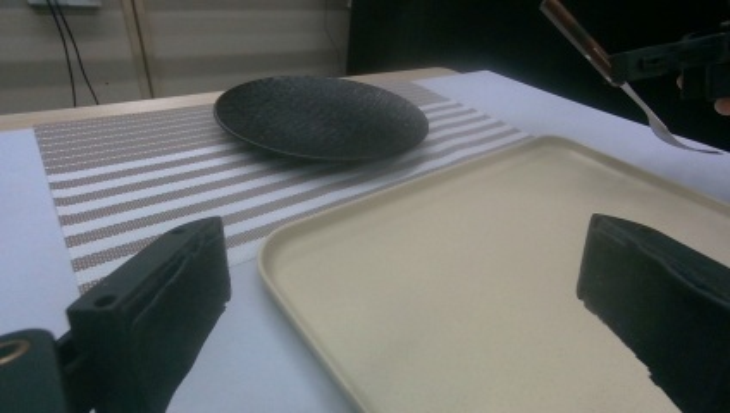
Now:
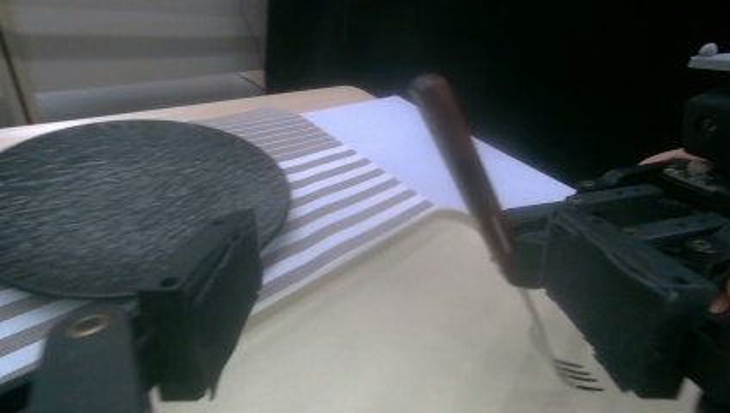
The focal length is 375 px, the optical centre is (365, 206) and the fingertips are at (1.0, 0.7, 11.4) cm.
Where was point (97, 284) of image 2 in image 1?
[293, 149]
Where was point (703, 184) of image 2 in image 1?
out of view
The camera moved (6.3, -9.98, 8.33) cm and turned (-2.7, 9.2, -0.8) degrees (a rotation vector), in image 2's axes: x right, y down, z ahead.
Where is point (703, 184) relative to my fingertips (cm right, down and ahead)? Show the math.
In image 1: out of view, so can't triangulate
Depth by eye ≈ 16.7 cm
Right of the camera = (x - centre x) · depth / focal length = (703 - 365) · 16.7 / 375 = 15.1 cm
Down from the camera = (y - centre y) · depth / focal length = (184 - 206) · 16.7 / 375 = -1.0 cm
From the fingertips = (right, down, depth) - fingertips = (15.1, -1.0, 16.7) - (1.0, 0.7, 11.4) = (14.1, -1.7, 5.3) cm
Between the fingers? no
